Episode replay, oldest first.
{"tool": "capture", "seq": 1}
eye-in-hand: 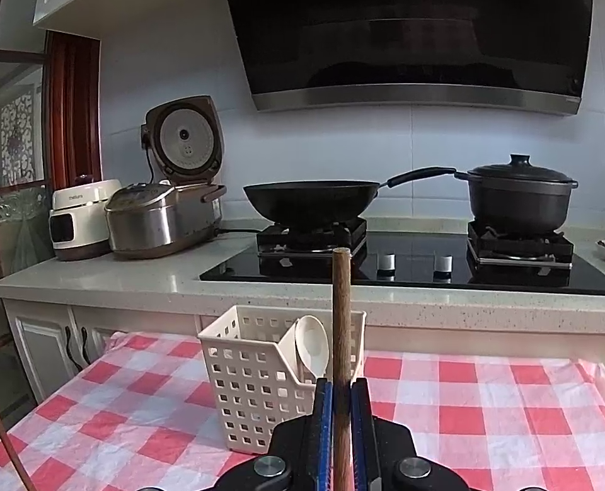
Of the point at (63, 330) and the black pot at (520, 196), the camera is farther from the point at (63, 330).
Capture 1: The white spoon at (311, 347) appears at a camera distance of 40 cm.
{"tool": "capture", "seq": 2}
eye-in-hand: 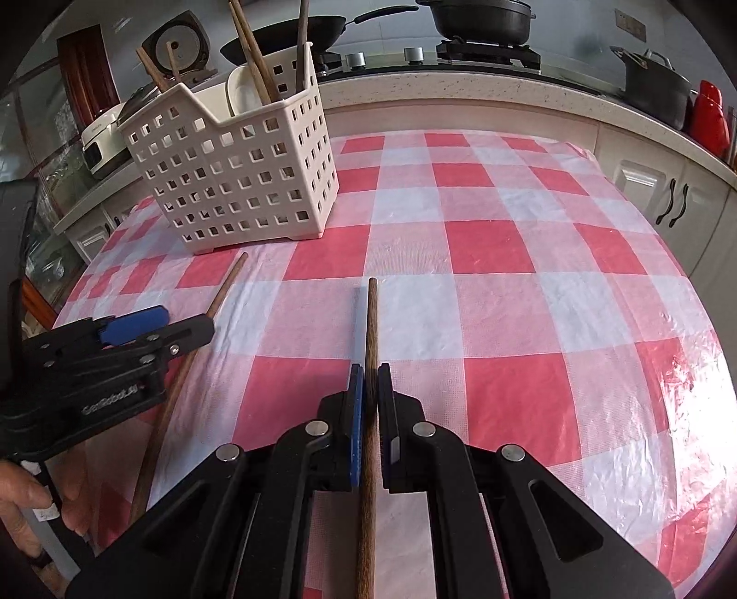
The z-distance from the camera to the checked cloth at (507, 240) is 18 cm.
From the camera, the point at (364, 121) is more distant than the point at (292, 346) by 21 cm.
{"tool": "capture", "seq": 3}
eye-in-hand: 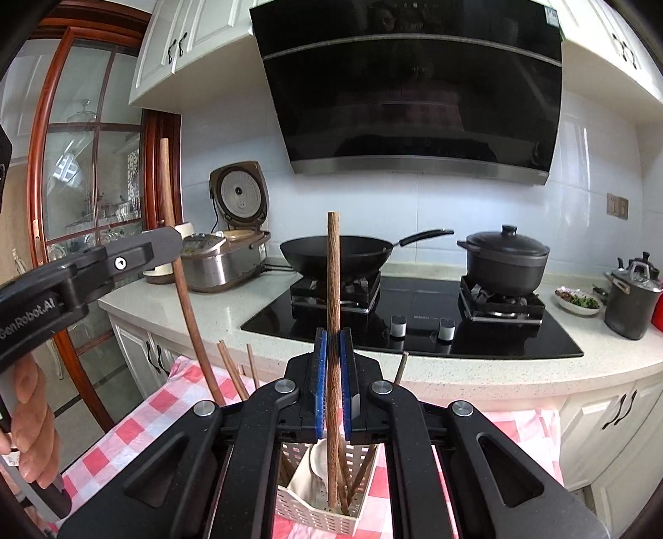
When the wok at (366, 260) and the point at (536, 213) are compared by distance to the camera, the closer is the wok at (366, 260).
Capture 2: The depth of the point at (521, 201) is 21 cm.
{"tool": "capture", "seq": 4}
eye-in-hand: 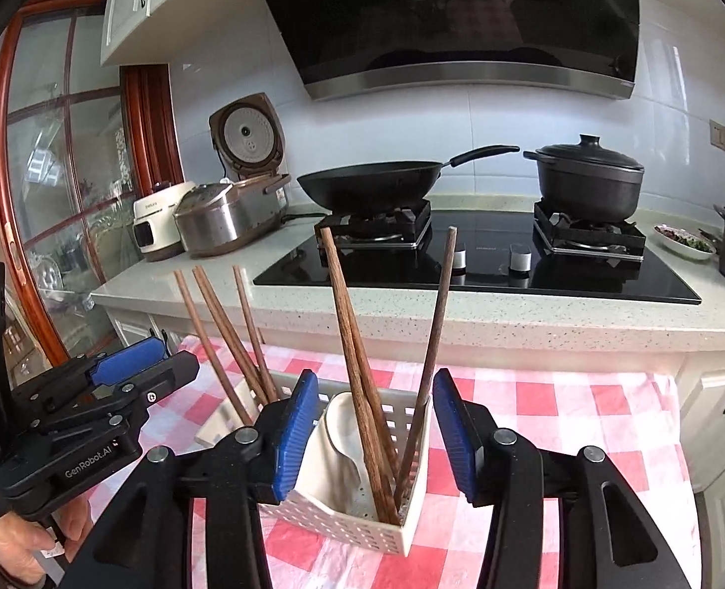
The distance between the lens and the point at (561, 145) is 45 cm.
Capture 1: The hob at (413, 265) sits 73 cm from the camera.
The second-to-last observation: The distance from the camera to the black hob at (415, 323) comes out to 57 cm.
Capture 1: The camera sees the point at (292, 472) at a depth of 8 cm.
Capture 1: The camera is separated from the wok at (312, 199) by 78 cm.
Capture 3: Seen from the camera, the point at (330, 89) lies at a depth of 63 cm.
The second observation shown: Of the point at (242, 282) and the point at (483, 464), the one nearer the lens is the point at (483, 464).
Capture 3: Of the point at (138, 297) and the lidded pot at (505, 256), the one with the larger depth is the point at (138, 297).
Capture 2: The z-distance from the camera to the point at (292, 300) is 18 cm.
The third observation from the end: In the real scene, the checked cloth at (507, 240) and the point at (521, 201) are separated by 7 cm, point to point.
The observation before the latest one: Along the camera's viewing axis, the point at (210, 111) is 100 cm out.
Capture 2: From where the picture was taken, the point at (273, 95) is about 18 cm away.
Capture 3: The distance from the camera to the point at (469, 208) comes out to 81 cm.
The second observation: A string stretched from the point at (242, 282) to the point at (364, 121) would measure 32 cm.
